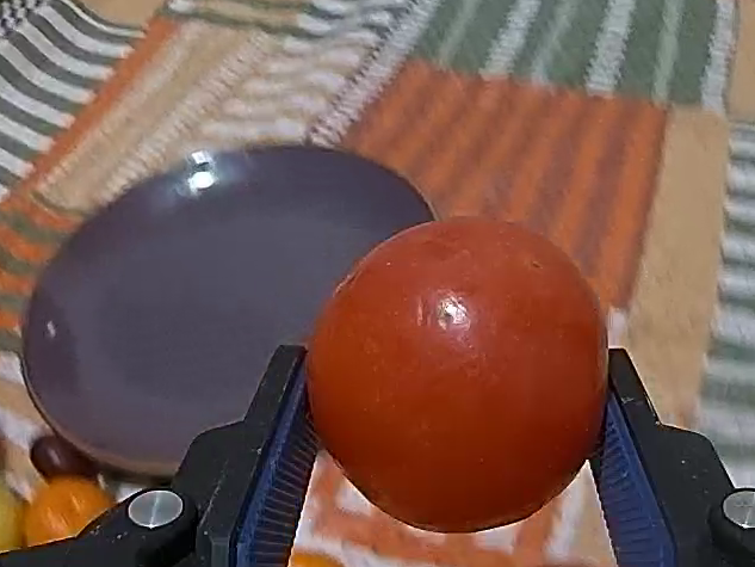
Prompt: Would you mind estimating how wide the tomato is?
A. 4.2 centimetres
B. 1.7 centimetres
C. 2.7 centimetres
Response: A

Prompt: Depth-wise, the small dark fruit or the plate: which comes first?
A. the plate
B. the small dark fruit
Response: B

